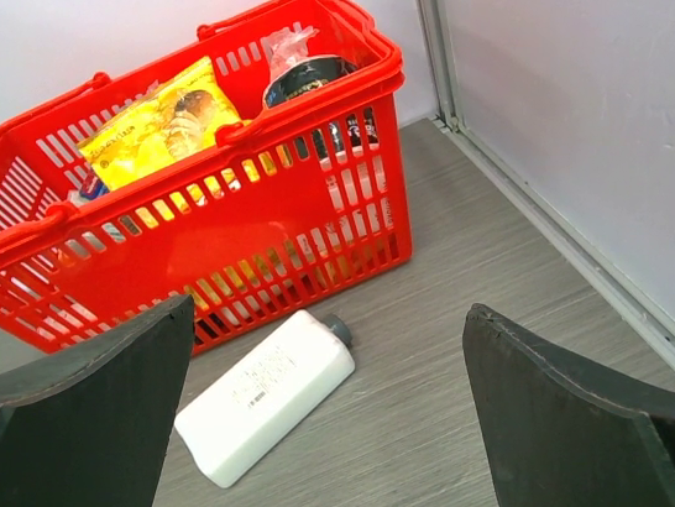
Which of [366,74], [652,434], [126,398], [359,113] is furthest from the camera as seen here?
[359,113]

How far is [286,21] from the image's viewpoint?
0.606 meters

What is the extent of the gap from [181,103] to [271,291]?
0.226 metres

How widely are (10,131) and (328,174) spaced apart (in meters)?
0.434

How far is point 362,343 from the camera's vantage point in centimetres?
48.8

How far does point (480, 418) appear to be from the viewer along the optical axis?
133 mm

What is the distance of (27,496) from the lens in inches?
2.78

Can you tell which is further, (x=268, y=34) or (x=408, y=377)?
(x=268, y=34)

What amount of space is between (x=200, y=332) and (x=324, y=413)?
0.165m

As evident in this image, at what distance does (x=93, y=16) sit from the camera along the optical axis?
594 mm

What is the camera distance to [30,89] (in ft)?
2.053

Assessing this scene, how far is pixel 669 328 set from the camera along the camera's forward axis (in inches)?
15.60

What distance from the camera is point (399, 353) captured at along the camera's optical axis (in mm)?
467

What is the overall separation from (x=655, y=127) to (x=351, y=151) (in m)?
0.231

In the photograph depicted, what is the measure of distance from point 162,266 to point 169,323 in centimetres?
33.1

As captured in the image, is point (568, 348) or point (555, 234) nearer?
point (568, 348)

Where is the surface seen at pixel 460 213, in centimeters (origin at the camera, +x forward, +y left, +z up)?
(57.6, -14.6, 4.8)

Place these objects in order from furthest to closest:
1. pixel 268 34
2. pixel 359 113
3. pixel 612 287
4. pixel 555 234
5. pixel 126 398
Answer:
1. pixel 268 34
2. pixel 555 234
3. pixel 612 287
4. pixel 359 113
5. pixel 126 398

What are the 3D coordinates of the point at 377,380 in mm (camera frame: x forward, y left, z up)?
(453, -38, -119)

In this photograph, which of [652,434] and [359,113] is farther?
[359,113]

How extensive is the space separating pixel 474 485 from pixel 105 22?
65.4cm

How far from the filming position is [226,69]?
24.40 inches

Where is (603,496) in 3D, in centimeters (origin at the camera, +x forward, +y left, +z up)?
(7.2, -4.0, -3.7)
